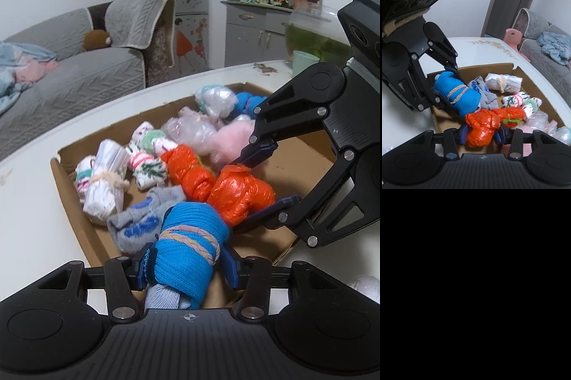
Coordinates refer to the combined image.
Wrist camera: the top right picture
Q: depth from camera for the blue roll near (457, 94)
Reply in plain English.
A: Close to 6.2 inches.
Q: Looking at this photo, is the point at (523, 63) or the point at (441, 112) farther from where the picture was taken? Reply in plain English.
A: The point at (523, 63) sits farther back.
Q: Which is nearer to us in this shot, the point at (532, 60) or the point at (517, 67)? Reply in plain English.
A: Closer: the point at (517, 67)
